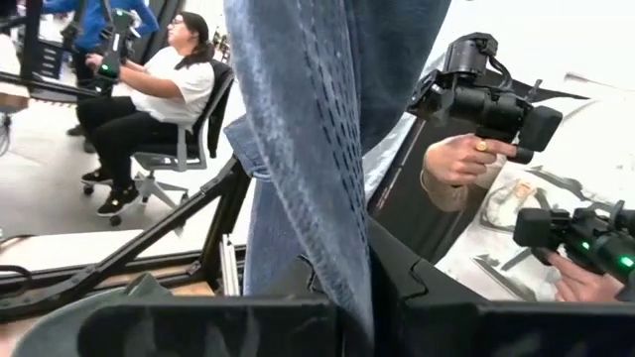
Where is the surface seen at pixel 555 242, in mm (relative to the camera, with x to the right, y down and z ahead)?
(369, 96, 498)

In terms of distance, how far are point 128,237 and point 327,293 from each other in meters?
0.689

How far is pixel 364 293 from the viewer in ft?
0.221

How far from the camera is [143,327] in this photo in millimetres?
35

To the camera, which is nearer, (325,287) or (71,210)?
(325,287)

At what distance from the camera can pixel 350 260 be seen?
0.069 metres

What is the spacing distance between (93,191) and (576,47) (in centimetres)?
385.9

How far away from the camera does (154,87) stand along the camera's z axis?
1.825 metres

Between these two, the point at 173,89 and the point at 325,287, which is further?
the point at 173,89

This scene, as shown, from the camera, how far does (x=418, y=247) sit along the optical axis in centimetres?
210.6

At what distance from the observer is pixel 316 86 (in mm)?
67

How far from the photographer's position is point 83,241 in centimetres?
56.9

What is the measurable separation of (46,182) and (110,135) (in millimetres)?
636

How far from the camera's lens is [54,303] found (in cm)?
43.7

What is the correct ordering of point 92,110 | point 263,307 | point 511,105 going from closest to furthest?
point 263,307, point 511,105, point 92,110

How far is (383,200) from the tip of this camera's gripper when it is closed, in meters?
2.268

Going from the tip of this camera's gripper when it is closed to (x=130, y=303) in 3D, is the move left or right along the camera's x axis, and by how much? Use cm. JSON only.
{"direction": "left", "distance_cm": 3.1}

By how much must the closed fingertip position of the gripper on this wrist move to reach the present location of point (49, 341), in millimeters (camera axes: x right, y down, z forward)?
(-347, 181, 286)

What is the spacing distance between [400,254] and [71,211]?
2.346m

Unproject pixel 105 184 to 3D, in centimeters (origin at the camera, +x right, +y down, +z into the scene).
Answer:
(-148.6, 2.7, 221.3)

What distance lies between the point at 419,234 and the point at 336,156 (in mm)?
2171

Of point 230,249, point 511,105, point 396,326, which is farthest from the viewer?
point 230,249

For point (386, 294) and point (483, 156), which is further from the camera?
point (483, 156)

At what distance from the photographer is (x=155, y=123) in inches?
76.38

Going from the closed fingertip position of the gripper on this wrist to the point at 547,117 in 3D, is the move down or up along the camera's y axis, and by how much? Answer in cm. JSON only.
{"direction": "up", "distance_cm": 11.4}

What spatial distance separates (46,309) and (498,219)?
0.807 meters

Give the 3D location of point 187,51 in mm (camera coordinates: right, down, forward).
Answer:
(-847, -832, 2042)
